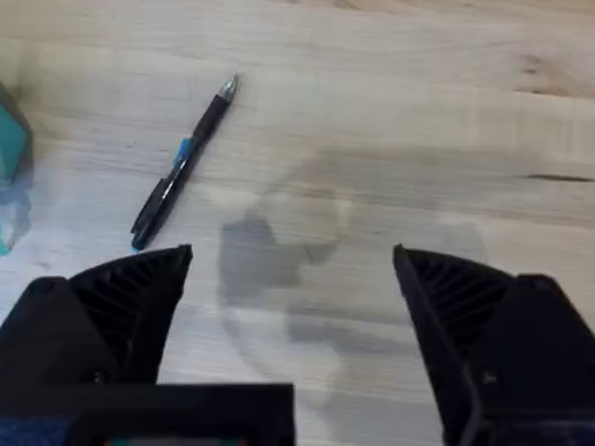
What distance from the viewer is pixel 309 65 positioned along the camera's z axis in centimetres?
32.7

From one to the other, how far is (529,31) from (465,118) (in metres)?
0.07

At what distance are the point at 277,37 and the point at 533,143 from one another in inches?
7.87

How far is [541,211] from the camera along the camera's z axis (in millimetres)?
333

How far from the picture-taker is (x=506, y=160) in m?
0.33

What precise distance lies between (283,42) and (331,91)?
49mm

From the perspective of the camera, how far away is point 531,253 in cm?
33.5

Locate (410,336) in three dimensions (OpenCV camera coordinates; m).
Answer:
(0.084, 0.084, 0.341)

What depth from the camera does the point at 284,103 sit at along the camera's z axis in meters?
0.33

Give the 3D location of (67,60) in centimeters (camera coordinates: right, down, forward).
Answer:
(-17.0, -12.0, 32.9)

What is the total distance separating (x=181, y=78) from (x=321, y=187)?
0.427 feet

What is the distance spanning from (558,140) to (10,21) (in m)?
0.41

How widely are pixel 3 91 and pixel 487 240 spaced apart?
375 millimetres

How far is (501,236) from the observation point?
1.097 ft

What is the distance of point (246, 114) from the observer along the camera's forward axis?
33.1 centimetres

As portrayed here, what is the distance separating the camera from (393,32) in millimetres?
324

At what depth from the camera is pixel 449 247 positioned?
1.099ft

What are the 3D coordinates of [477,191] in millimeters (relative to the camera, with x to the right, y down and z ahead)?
(131, -23, 332)
